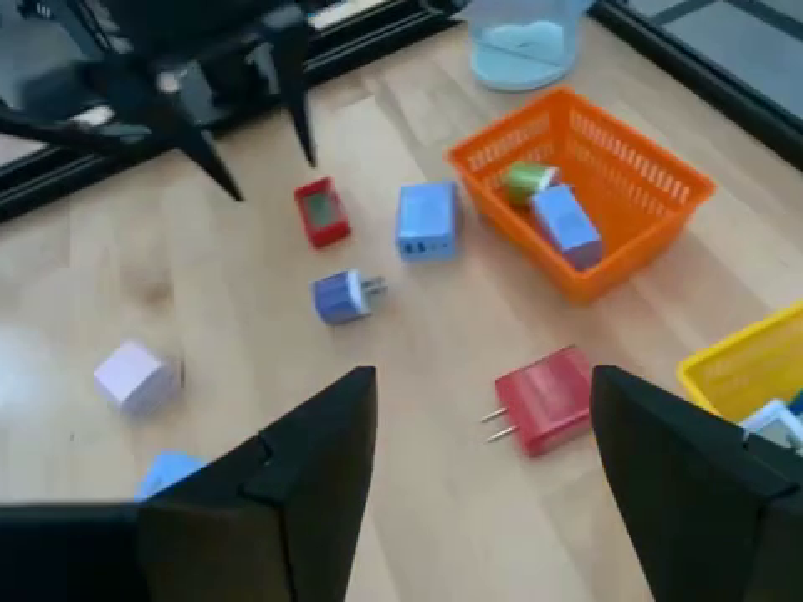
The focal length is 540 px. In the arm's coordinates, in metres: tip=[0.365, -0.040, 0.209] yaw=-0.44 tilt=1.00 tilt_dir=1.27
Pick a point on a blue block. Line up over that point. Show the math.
Blue block: at (429, 211)
Spot straight below the gripper: (551, 575)
Error right in the picture ≈ -0.061 m
Error up in the picture ≈ 0.247 m
Picture right, in the arm's axes = (cos(yaw), sin(yaw)) = (cos(-0.44), sin(-0.44)) = (0.905, -0.426)
Picture up, in the arm's axes = (-sin(yaw), cos(yaw)) = (0.426, 0.905)
Move = error right × picture right + error up × picture up = -0.061 × (0.905, -0.426) + 0.247 × (0.426, 0.905) = (0.050, 0.250) m
New position = tip + move = (0.365, -0.040) + (0.050, 0.250) = (0.415, 0.210) m
Length of the move = √(0.050² + 0.250²) = 0.255 m
Lined up to begin with (within 0.02 m)? 0.255 ≥ 0.02, so no
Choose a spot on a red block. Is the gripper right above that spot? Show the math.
Red block: at (544, 392)
Spot straight below the gripper: (551, 575)
Error right in the picture ≈ 0.008 m
Error up in the picture ≈ 0.092 m
Picture right, in the arm's axes = (cos(yaw), sin(yaw)) = (cos(-0.44), sin(-0.44)) = (0.905, -0.426)
Picture up, in the arm's axes = (-sin(yaw), cos(yaw)) = (0.426, 0.905)
Move = error right × picture right + error up × picture up = 0.008 × (0.905, -0.426) + 0.092 × (0.426, 0.905) = (0.046, 0.080) m
New position = tip + move = (0.365, -0.040) + (0.046, 0.080) = (0.411, 0.040) m
Length of the move = √(0.046² + 0.080²) = 0.092 m
Lined up (within 0.02 m)? 0.092 ≥ 0.02, so no
